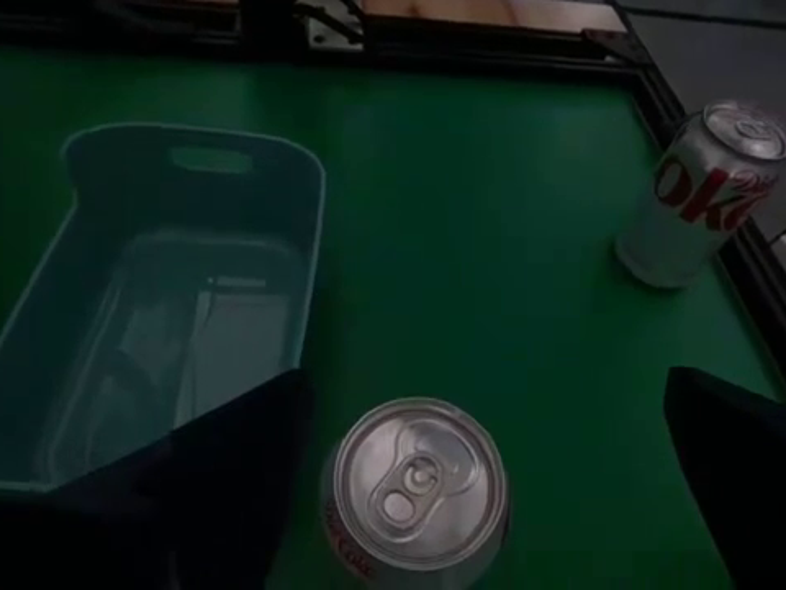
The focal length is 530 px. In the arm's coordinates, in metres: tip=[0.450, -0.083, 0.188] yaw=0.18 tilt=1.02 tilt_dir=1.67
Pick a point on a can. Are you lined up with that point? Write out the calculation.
Can: pixel (719, 169)
Spot straight below the gripper: (427, 497)
Gap right in the image ≈ 0.179 m
Gap up in the image ≈ 0.204 m
Image right, in the arm's axes = (cos(yaw), sin(yaw)) = (cos(0.18), sin(0.18)) = (0.984, 0.179)
Image up, in the arm's axes = (-sin(yaw), cos(yaw)) = (-0.179, 0.984)
Move = gap right × image right + gap up × image up = 0.179 × (0.984, 0.179) + 0.204 × (-0.179, 0.984) = (0.140, 0.233) m
Target = tip + move = (0.450, -0.083) + (0.140, 0.233) = (0.590, 0.150) m
Length of the move = √(0.140² + 0.233²) = 0.272 m
Lined up (within 0.02 m)? 0.272 ≥ 0.02, so no
